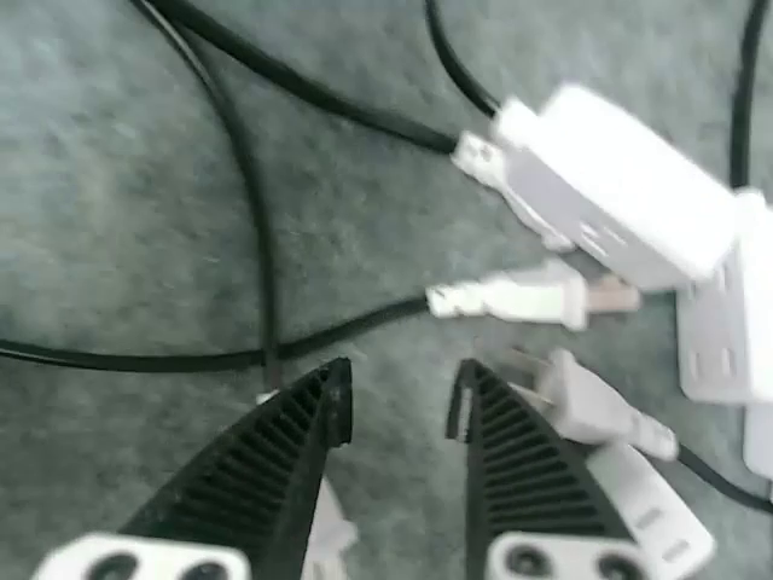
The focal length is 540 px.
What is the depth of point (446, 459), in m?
0.151
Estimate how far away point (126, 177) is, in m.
0.141
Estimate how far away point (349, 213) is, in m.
0.150
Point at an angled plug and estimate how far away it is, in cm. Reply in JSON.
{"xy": [580, 402], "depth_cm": 13.8}
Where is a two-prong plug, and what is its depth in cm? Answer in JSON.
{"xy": [532, 296], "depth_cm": 13.8}
